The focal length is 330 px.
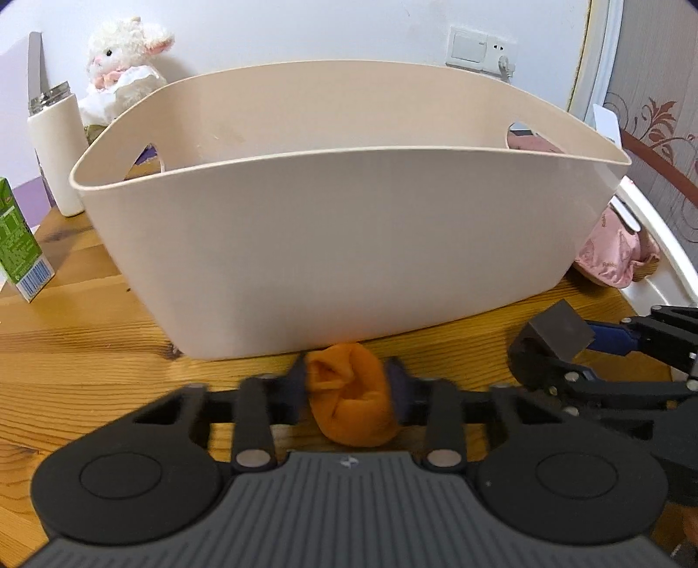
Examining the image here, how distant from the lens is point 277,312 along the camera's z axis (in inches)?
5.35

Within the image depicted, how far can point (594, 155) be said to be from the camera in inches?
6.48

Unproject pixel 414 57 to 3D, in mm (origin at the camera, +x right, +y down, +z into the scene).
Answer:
(121, -431, 505)

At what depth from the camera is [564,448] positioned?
0.054 metres

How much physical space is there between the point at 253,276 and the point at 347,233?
0.038 meters

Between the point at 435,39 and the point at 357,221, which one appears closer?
the point at 357,221

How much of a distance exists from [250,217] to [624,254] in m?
0.271

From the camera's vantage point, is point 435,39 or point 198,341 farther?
point 435,39

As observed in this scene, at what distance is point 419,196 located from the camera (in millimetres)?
103

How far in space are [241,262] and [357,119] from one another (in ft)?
0.721

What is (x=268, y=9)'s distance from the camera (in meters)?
0.387

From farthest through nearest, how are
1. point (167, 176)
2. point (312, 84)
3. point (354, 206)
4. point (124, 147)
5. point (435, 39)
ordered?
point (435, 39) → point (312, 84) → point (124, 147) → point (354, 206) → point (167, 176)

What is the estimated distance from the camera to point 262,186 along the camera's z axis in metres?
0.087

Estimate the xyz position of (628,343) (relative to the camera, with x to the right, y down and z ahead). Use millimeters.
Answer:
(172, 37, 144)

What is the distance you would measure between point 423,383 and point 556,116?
230 mm

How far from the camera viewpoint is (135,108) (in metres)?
0.149

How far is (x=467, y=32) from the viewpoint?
0.471 meters

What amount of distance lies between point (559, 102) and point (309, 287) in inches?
34.36

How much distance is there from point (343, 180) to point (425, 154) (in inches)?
1.02

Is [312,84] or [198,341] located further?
[312,84]

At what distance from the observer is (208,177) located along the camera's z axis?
80mm

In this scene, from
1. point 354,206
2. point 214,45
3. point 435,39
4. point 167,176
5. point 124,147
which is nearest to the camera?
point 167,176

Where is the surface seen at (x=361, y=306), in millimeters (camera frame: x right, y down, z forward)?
(5, 10, 147)
